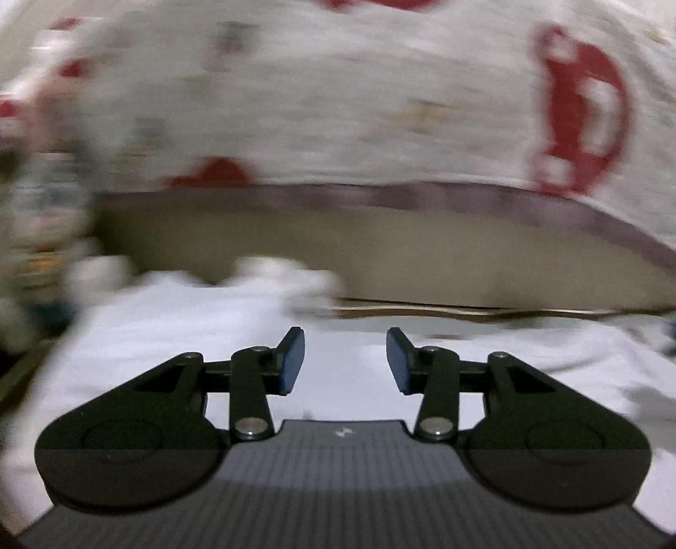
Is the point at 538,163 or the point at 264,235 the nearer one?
the point at 538,163

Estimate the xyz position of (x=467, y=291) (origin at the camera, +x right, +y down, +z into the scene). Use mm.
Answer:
(224, 47, 535)

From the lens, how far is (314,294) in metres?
0.457

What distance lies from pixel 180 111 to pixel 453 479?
52.6 cm

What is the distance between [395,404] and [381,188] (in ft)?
0.962

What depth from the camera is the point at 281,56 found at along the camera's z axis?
1.177 feet

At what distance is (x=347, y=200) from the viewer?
1.499ft

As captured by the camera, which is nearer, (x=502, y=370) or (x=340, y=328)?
(x=502, y=370)

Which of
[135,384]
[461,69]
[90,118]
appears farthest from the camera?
[90,118]

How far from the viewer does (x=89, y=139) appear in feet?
1.386

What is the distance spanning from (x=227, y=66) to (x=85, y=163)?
0.362m

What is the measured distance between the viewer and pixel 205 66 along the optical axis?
0.370 m

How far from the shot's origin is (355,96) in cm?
37.5

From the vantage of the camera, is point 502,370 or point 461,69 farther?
point 461,69

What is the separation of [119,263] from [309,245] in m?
0.343

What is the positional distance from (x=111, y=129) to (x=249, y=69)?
11.23 inches

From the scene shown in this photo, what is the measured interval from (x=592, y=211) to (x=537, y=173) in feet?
0.555

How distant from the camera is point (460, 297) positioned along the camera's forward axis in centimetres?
54.2

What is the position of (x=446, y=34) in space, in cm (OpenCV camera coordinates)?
(13.8, -30.4, 32.0)

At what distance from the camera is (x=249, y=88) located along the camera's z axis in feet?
1.253

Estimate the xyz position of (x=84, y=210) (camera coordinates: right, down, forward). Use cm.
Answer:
(-49.2, -10.4, 45.0)

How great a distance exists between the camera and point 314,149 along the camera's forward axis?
41.8 cm

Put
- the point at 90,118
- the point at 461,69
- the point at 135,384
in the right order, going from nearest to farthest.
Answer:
the point at 135,384, the point at 461,69, the point at 90,118
